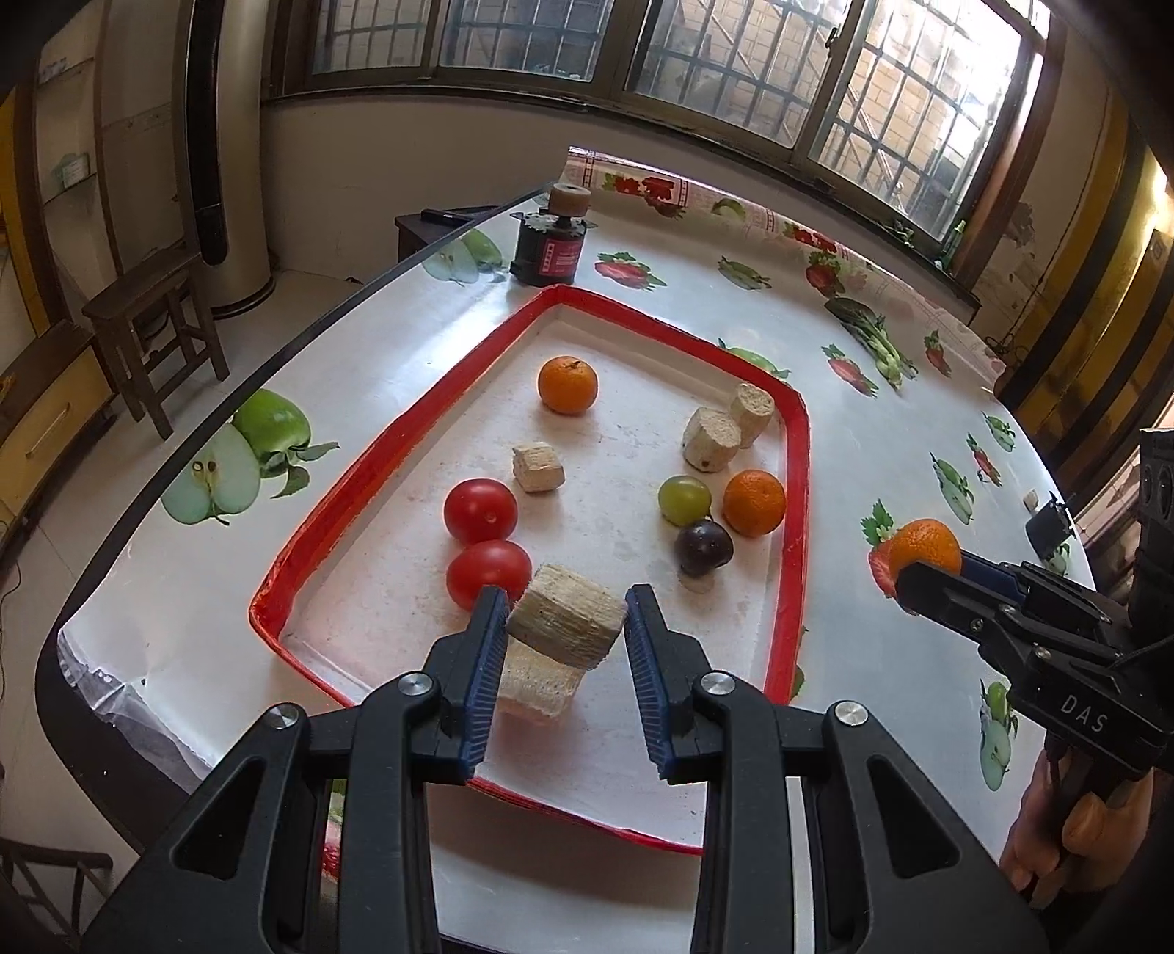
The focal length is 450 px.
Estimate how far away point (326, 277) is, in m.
1.670
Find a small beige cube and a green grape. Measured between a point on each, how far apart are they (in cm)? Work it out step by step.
Small beige cube: at (536, 461), depth ≈ 21.2 cm
Green grape: at (682, 498), depth ≈ 21.9 cm
Offset in the image plane ≈ 7.4 cm
Depth offset = 21.9 − 21.2 = 0.7 cm
Straight-line distance = √(offset in the image plane² + depth offset²) = √(7.4² + 0.7²) = 7.4 cm
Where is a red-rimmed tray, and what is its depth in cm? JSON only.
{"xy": [352, 604], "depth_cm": 17.0}
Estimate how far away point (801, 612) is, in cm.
18.1
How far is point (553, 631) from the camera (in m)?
0.109
